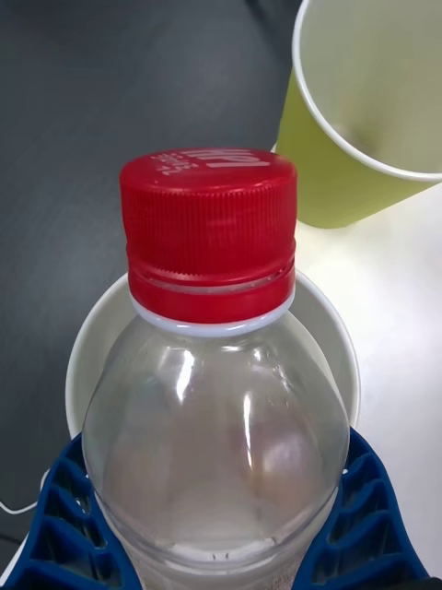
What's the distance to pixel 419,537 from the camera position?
46.8 centimeters
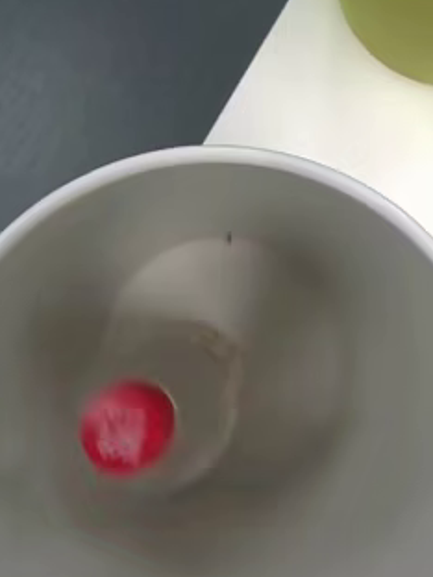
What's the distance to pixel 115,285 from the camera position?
40.6 centimeters
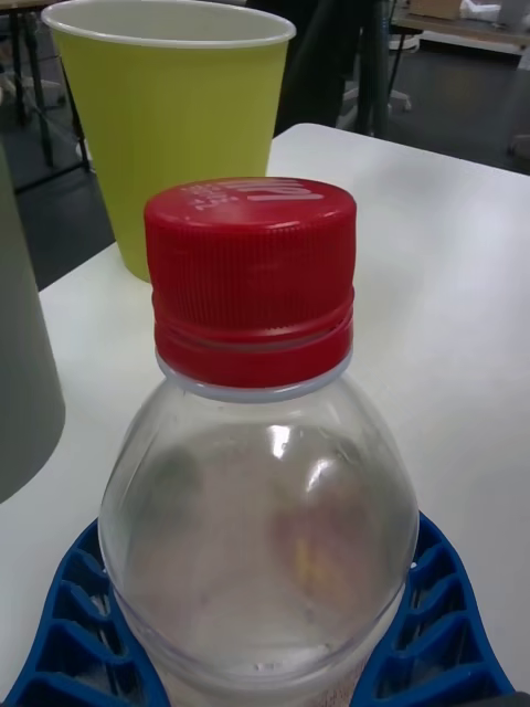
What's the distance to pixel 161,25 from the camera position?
43.7 centimeters
